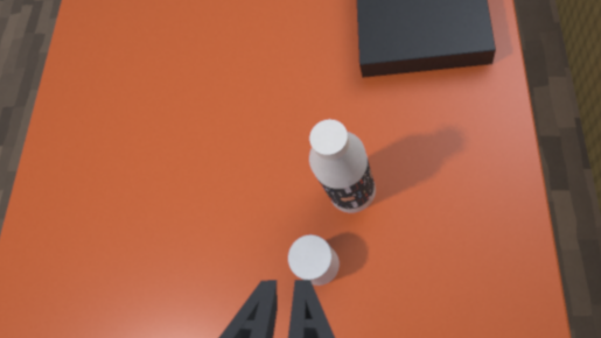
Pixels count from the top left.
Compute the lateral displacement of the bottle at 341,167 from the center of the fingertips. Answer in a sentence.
The off-center distance of the bottle at 341,167 from the gripper centerline is 2.7cm right.
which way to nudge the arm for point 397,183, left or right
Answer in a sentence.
Horizontally, point 397,183 is offset from the gripper to the right.
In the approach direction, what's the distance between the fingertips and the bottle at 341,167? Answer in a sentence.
The approach depth from the fingertips to the bottle at 341,167 is about 26.7cm.
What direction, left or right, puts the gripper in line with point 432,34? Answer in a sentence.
In this image, point 432,34 sits on the gripper's right.
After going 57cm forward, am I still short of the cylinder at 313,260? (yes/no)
no
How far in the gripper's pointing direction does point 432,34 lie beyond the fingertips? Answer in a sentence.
Point 432,34 lies ahead of the gripper tips, along the gripper axis, by 42.2cm.
